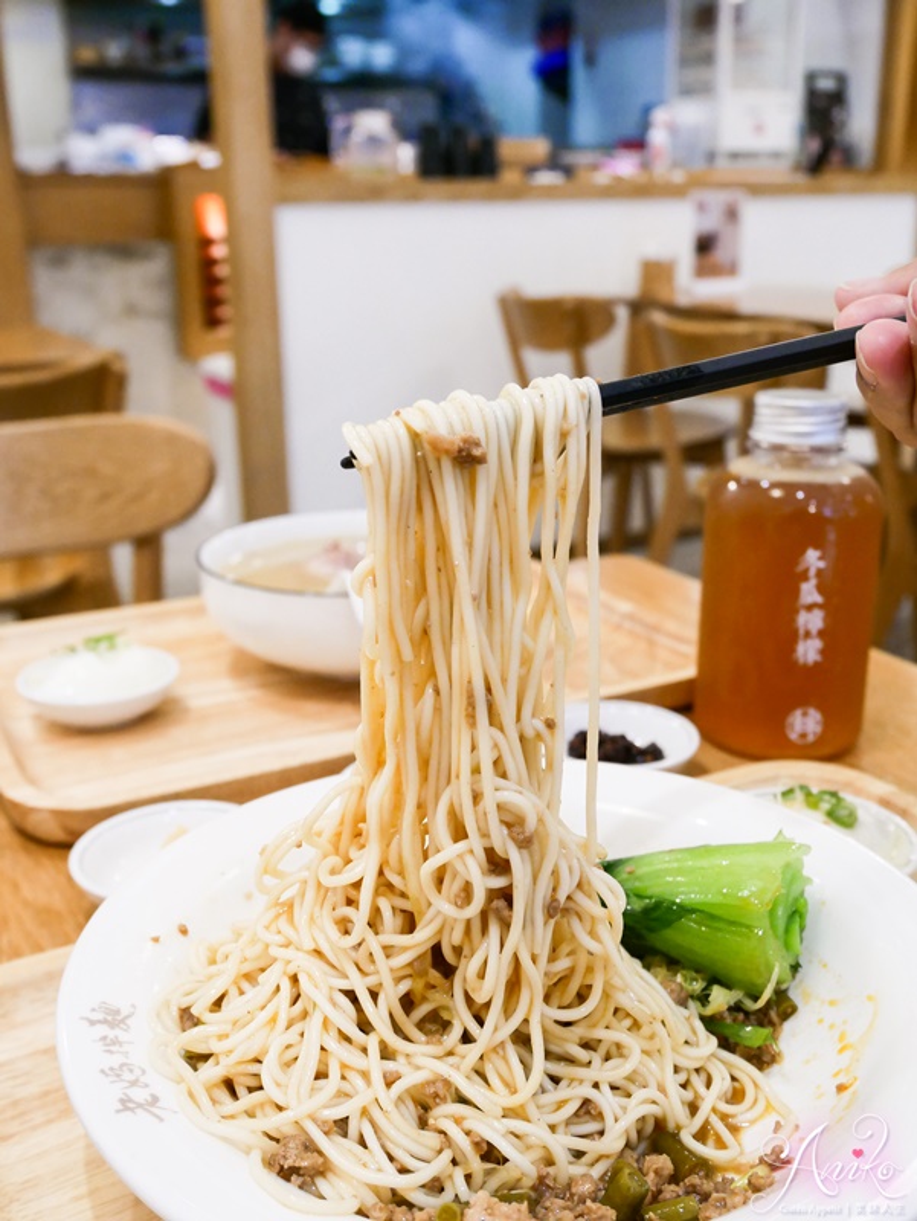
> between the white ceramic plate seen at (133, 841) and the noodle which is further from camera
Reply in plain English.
That would be the white ceramic plate.
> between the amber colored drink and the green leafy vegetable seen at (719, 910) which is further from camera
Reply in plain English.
That would be the amber colored drink.
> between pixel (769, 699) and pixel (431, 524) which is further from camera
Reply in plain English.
That would be pixel (769, 699).
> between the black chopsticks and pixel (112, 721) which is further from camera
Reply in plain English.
That would be pixel (112, 721).
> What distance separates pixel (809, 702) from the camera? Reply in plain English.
Its depth is about 25.0 inches.
